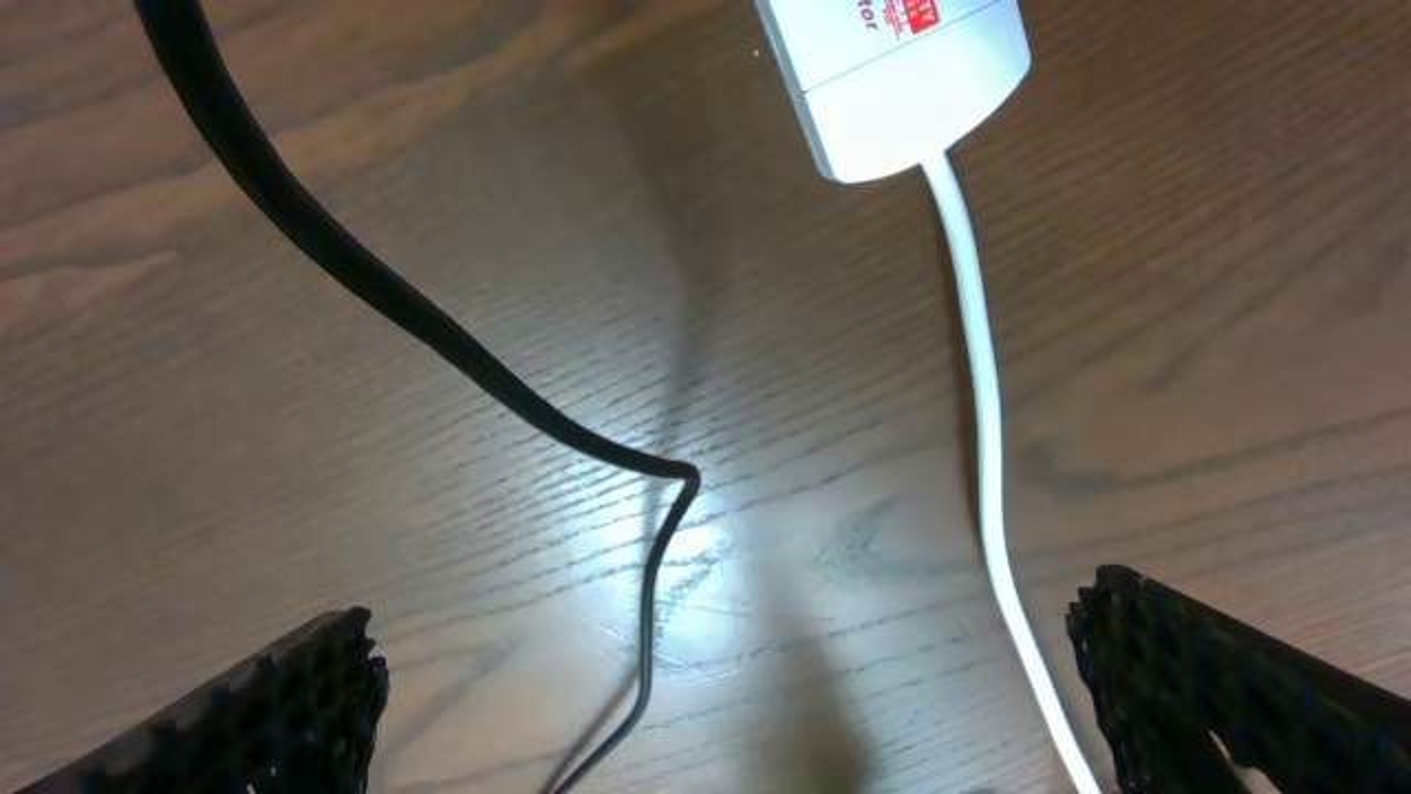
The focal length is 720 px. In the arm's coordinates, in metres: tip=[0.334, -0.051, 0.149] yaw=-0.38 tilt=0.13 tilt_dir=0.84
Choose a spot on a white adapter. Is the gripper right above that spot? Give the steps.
White adapter: pixel (905, 67)
Spot straight below the gripper: (680, 357)
Error right in the picture ≈ 0.059 m
Error up in the picture ≈ 0.088 m
Picture right, in the arm's axes = (cos(yaw), sin(yaw)) = (cos(-0.38), sin(-0.38)) = (0.929, -0.371)
Picture up, in the arm's axes = (-sin(yaw), cos(yaw)) = (0.371, 0.929)
Move = error right × picture right + error up × picture up = 0.059 × (0.929, -0.371) + 0.088 × (0.371, 0.929) = (0.087, 0.060) m
Target = tip + move = (0.334, -0.051) + (0.087, 0.060) = (0.421, 0.009) m
Distance to move = √(0.087² + 0.060²) = 0.106 m
Lined up (within 0.02 m)? 0.106 ≥ 0.02, so no
